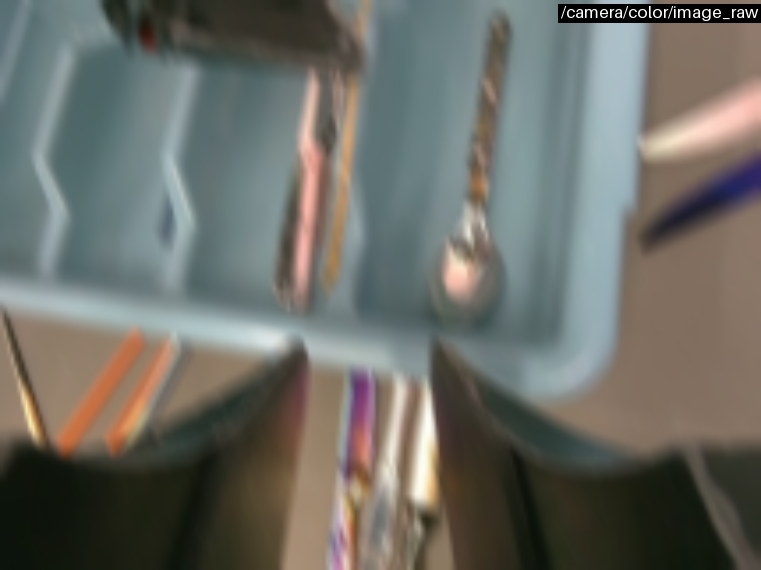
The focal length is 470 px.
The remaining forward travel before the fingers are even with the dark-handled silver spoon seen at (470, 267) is 102 mm.
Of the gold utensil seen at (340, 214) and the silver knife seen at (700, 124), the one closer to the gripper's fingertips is the gold utensil.
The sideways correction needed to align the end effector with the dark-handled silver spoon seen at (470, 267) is 56 mm right.
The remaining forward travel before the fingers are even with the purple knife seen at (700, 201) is 125 mm.
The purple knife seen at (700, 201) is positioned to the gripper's right.
